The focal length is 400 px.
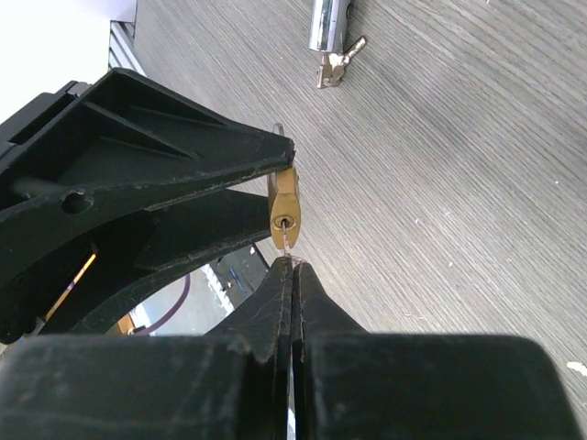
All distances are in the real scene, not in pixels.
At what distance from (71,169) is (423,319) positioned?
0.753ft

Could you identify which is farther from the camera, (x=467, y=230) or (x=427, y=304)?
(x=427, y=304)

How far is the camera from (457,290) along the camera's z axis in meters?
0.25

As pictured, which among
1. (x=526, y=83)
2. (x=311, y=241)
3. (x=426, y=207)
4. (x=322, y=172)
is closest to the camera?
(x=526, y=83)

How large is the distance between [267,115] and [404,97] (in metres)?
0.15

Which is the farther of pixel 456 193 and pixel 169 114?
pixel 456 193

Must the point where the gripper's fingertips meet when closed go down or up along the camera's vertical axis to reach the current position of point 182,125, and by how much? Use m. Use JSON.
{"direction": "up", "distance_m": 0.056}

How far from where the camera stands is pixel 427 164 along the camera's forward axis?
0.24 meters

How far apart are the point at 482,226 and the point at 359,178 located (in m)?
0.10

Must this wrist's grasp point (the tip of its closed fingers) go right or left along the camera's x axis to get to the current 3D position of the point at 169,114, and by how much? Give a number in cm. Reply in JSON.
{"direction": "left", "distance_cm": 5.2}

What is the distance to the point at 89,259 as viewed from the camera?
0.579 feet

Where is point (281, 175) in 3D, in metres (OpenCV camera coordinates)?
(-0.005, -0.017, 0.157)

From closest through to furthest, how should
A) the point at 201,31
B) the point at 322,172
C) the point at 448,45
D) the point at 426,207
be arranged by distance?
the point at 448,45 < the point at 426,207 < the point at 322,172 < the point at 201,31

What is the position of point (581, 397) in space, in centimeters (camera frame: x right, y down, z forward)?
(15.1, 9.3, 20.2)

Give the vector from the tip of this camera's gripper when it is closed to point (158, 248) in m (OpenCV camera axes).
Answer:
(-0.061, -0.004, 0.029)

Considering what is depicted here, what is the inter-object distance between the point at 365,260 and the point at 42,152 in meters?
0.23

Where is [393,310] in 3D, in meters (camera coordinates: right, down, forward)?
(0.074, 0.067, 0.292)

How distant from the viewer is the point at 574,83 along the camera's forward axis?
0.17m

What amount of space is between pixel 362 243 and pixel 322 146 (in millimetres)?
82

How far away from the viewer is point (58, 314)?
16.1 centimetres

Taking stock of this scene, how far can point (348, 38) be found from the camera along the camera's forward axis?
0.27 metres

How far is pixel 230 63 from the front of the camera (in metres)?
0.38

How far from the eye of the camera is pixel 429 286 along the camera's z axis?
262 mm

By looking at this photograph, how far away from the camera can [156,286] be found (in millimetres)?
179

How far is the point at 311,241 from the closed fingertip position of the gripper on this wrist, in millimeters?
200

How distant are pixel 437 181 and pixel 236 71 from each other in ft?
0.77

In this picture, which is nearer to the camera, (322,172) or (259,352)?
(259,352)
